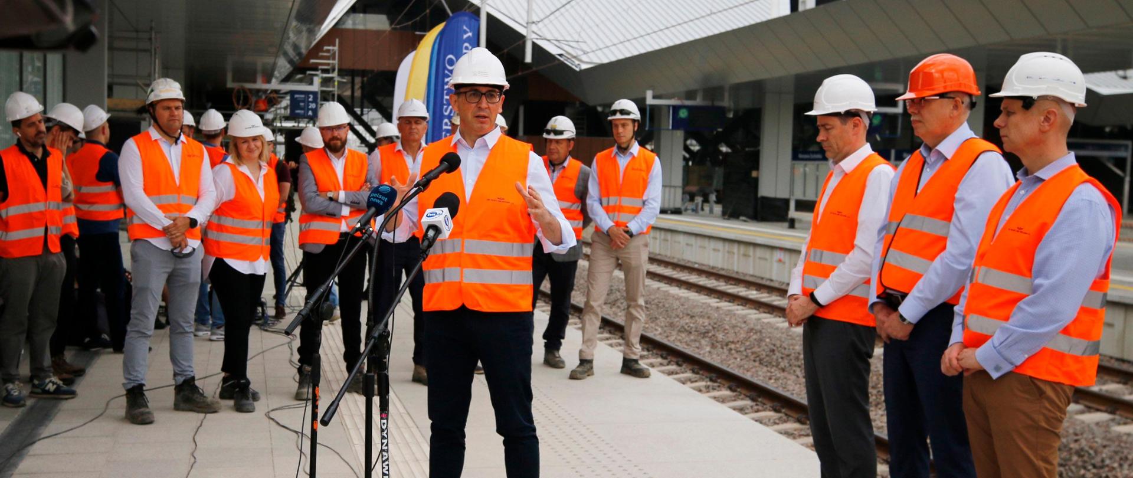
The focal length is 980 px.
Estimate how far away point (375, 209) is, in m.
3.83
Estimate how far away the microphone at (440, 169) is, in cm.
366.0
